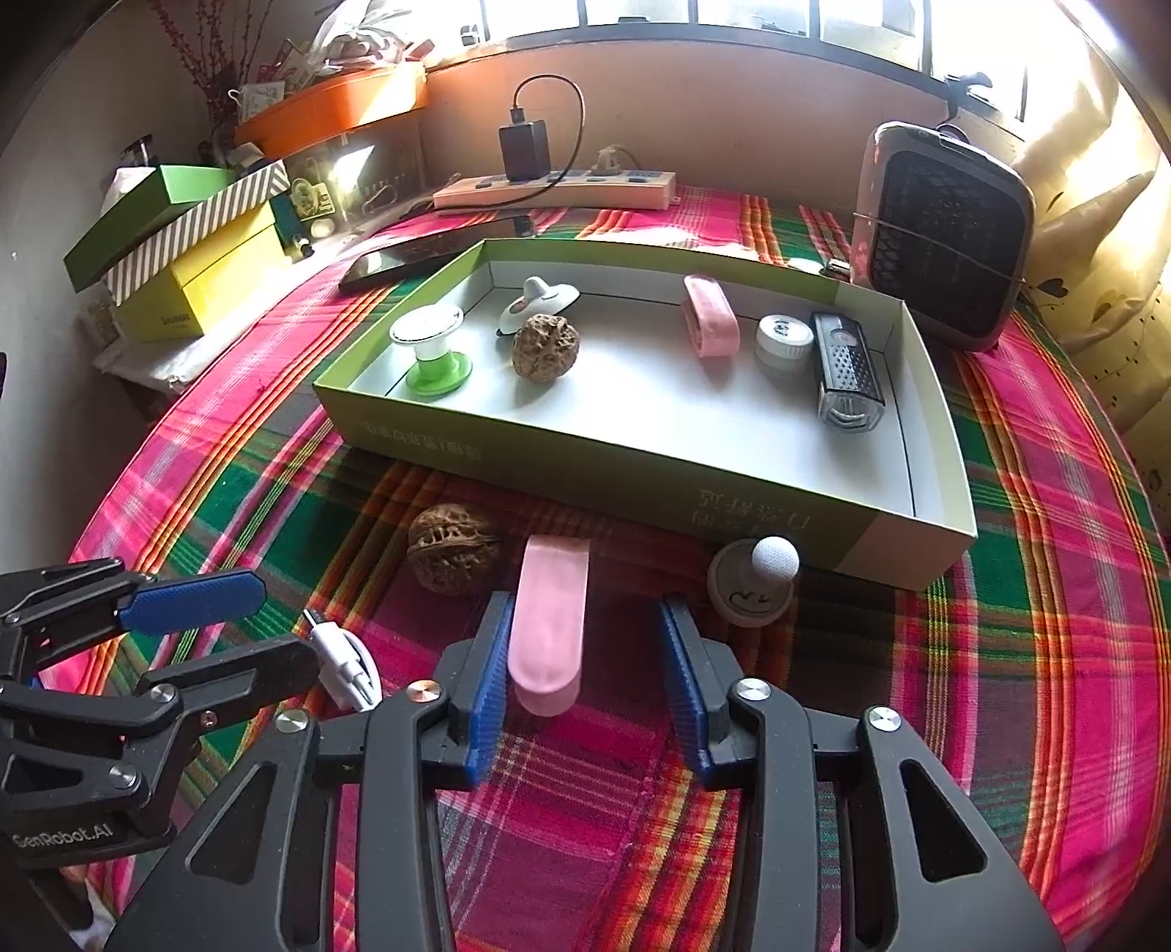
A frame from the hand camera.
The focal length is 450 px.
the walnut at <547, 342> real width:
1.1in
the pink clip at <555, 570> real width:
0.7in
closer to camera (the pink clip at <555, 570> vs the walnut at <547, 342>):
The pink clip
